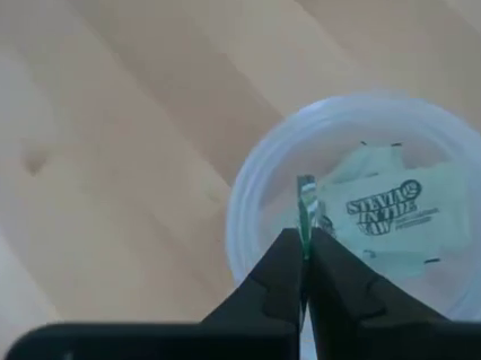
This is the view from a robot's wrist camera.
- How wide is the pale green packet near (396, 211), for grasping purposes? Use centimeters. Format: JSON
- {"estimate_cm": 3.1}
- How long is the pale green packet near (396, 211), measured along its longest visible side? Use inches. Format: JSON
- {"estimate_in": 2.0}
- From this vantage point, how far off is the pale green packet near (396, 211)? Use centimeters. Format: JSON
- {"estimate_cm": 14.6}
